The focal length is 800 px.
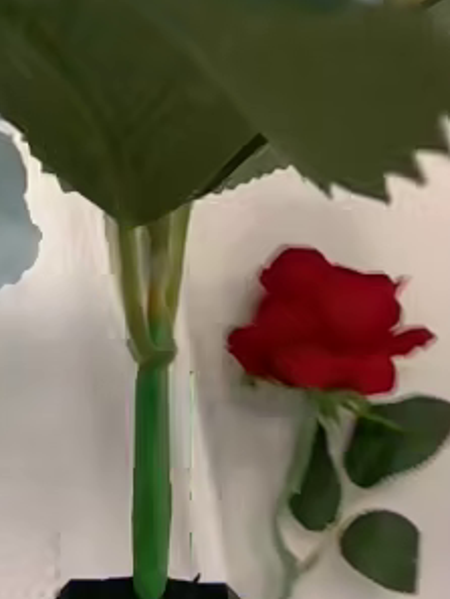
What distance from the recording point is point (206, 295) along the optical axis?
0.398m

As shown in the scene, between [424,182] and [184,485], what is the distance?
0.217m

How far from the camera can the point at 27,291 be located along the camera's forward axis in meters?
0.360

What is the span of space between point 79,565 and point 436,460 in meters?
0.199

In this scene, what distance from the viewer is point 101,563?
0.369 metres

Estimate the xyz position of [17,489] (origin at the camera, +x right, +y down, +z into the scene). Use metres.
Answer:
(-0.093, 0.084, 0.356)

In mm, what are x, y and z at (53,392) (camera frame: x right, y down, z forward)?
(-79, 42, 363)

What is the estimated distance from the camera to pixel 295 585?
411 mm

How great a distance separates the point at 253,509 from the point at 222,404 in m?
0.053

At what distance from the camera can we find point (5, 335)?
1.168ft

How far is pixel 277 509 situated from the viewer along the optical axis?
0.409 meters

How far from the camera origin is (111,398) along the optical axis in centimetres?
37.3

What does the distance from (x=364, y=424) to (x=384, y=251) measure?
97 millimetres

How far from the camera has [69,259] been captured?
0.369 meters

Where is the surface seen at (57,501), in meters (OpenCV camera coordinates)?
(-0.076, 0.090, 0.362)

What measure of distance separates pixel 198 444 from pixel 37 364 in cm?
8.9

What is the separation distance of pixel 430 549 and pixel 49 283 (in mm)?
246

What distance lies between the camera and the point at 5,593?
0.352m
